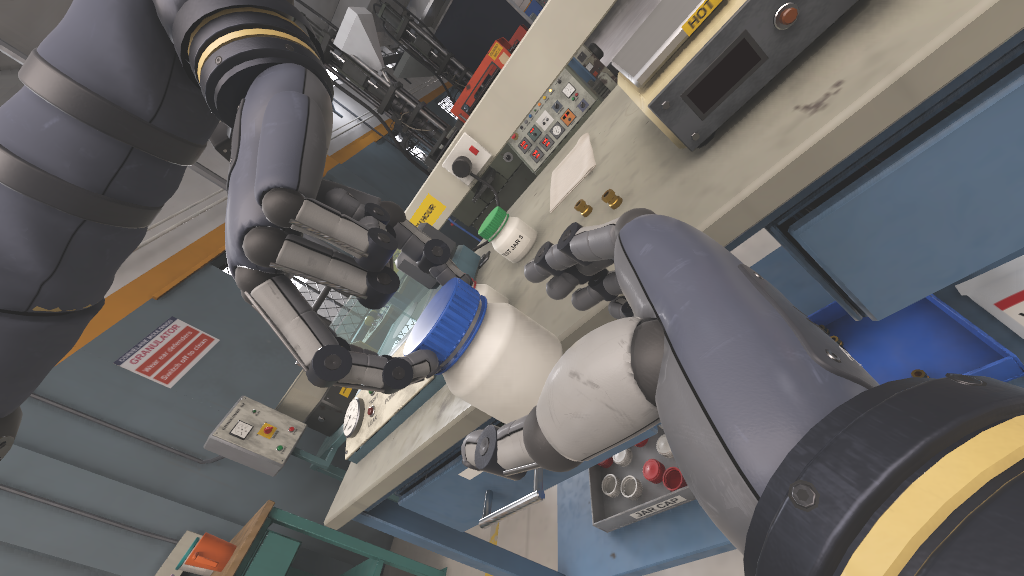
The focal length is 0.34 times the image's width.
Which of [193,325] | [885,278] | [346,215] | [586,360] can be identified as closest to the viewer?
[586,360]

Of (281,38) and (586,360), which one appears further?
(281,38)

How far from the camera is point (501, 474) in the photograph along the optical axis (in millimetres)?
144

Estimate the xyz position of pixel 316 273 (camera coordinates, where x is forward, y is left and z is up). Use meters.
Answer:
(0.158, 0.081, 0.006)

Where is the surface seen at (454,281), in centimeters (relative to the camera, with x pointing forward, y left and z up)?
(21.3, 3.2, 0.4)

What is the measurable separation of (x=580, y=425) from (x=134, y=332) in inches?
121.96

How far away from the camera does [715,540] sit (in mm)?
646

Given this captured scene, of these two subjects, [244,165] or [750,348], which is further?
[244,165]

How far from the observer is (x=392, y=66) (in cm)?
836.3

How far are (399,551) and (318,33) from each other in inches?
144.11

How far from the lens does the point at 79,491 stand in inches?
66.87

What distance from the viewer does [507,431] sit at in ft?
0.450

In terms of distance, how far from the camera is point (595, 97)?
2524 millimetres

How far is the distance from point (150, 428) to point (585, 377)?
9.263 ft

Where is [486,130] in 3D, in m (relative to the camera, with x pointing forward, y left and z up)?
(0.777, 0.052, 0.321)

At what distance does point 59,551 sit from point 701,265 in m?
2.644

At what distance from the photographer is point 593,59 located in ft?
13.069

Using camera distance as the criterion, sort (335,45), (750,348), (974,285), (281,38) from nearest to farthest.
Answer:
(750,348), (281,38), (974,285), (335,45)

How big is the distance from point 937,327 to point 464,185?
839 mm

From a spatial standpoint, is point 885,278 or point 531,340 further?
point 885,278

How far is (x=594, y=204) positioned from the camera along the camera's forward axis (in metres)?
0.478

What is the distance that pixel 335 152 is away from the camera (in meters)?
4.622

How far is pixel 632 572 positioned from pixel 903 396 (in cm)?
87.8
